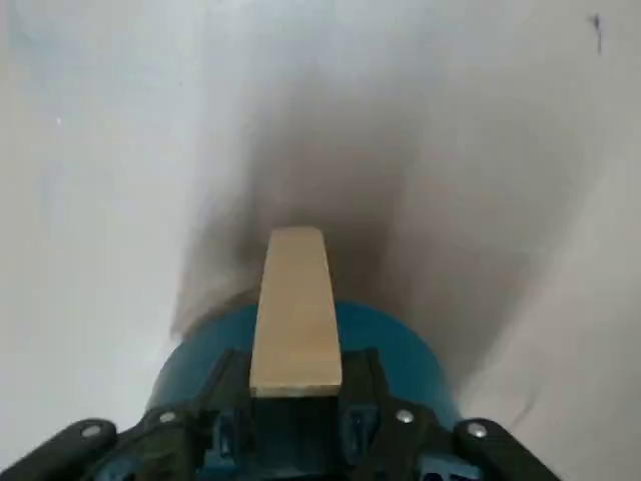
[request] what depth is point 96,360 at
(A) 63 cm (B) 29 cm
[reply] (B) 29 cm
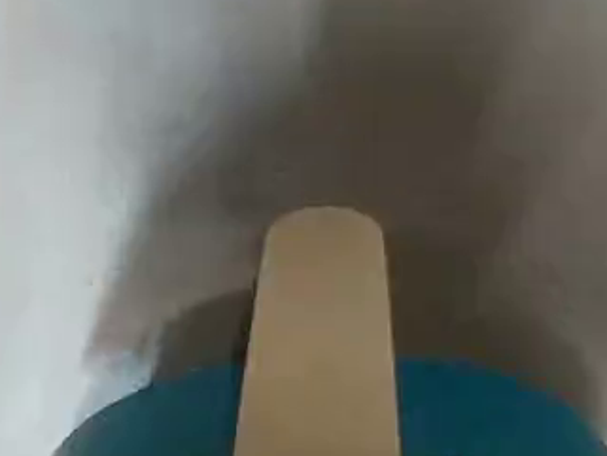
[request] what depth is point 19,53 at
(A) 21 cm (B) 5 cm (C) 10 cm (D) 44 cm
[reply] (A) 21 cm
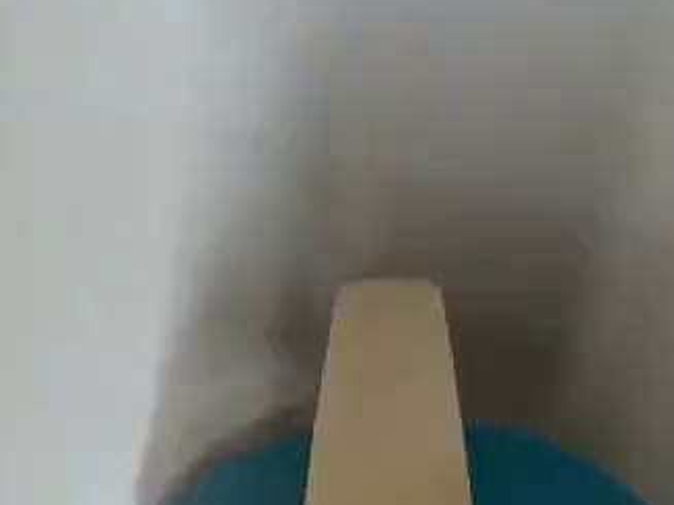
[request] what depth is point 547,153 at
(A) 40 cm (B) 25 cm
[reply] (B) 25 cm
